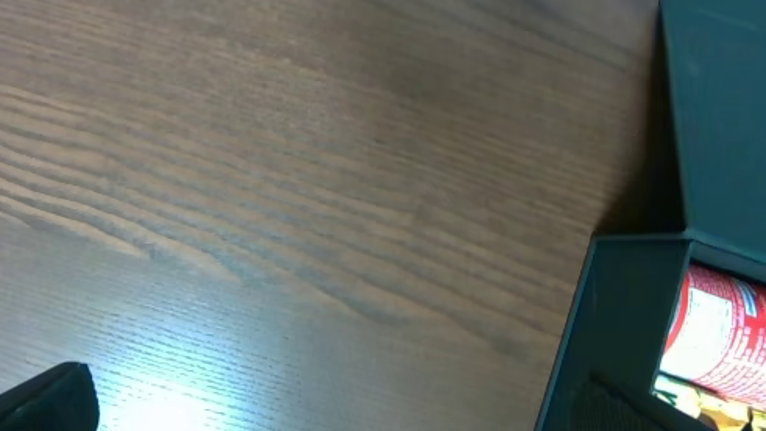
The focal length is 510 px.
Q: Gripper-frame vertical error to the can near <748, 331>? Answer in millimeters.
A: Down 95 millimeters
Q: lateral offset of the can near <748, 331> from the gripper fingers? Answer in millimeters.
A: Right 214 millimeters
